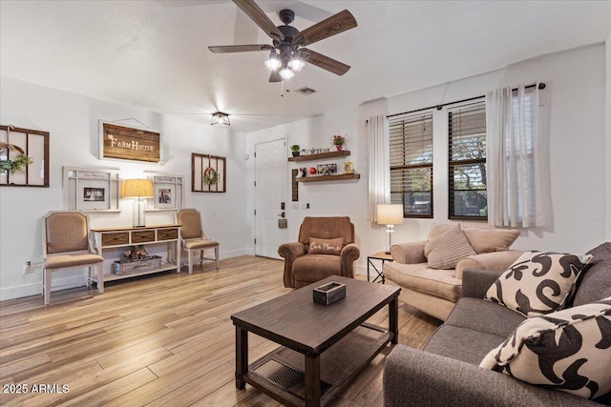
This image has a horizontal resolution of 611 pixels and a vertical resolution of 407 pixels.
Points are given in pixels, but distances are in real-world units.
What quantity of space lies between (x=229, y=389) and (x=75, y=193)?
3722 millimetres

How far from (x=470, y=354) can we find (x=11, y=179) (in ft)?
16.3

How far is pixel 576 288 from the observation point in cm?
151

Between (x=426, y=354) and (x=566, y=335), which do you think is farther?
(x=426, y=354)

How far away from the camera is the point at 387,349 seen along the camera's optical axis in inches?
86.2

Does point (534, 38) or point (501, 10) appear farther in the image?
point (534, 38)

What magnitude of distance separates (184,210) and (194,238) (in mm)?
534

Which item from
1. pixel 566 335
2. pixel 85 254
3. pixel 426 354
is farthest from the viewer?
pixel 85 254

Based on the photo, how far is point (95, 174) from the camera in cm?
405

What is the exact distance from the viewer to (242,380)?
1.74 metres

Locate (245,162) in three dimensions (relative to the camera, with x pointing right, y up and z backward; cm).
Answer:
(-132, 91, -614)

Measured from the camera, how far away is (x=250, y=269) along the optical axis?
478 cm

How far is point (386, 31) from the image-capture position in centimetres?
248

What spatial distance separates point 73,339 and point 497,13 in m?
4.46

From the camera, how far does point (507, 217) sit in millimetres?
3090

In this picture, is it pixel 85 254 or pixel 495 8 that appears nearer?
pixel 495 8

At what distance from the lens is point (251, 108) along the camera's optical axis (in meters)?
4.45

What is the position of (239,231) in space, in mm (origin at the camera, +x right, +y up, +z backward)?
(-1422, -593, -5953)

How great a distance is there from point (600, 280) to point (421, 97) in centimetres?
309

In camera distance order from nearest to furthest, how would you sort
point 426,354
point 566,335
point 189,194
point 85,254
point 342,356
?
point 566,335 < point 426,354 < point 342,356 < point 85,254 < point 189,194

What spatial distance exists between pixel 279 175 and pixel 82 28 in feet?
11.6

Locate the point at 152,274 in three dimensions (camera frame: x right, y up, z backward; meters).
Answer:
(-2.46, -1.15, -4.45)

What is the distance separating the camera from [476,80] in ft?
11.1
